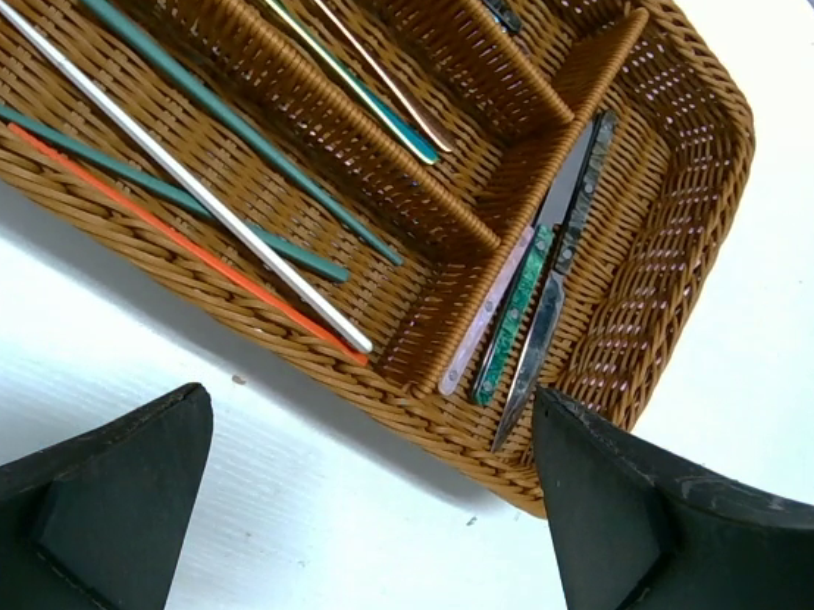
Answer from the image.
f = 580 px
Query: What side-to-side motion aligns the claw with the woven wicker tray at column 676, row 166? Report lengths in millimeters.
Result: right 202mm
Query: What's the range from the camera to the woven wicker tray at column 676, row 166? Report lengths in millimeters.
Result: 396mm
